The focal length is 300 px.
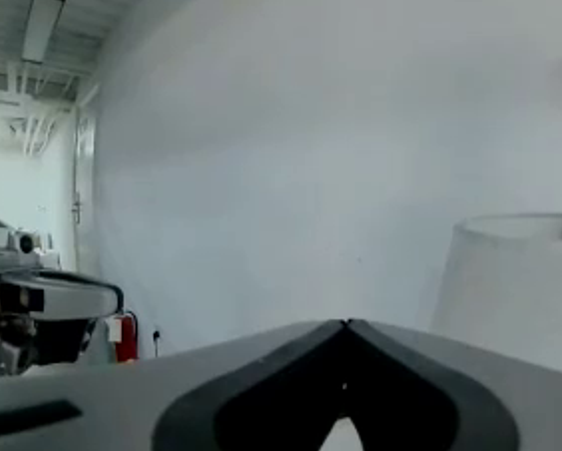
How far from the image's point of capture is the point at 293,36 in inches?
32.69

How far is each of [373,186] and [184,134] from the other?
100.6 centimetres

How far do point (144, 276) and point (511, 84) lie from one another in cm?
199.5

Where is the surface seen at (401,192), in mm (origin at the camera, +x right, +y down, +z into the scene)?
(268, -70, 636)

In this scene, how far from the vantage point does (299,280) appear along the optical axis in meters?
0.889

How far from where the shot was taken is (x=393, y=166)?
25.27 inches

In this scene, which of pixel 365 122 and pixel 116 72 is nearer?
pixel 365 122

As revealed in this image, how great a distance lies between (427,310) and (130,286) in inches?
79.43

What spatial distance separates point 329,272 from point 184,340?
1036 millimetres

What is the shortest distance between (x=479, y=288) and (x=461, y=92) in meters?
0.510

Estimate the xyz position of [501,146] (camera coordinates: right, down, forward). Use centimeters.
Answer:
(42.2, -14.5, 46.7)

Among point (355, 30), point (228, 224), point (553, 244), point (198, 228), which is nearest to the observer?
point (553, 244)

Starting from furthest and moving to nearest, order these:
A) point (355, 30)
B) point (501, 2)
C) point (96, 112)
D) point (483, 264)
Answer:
point (96, 112) → point (355, 30) → point (501, 2) → point (483, 264)

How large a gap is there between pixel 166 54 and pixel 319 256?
1.470 metres

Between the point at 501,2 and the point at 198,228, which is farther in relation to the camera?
the point at 198,228

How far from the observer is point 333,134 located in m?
0.754

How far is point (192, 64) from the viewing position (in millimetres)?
1311

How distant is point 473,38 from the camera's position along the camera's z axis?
468 millimetres

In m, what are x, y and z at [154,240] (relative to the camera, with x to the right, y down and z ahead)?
(-0.698, 0.091, 1.687)

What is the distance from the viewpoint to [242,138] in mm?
1041

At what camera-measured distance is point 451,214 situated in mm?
559

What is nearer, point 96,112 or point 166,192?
point 166,192

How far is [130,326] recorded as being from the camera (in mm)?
2018
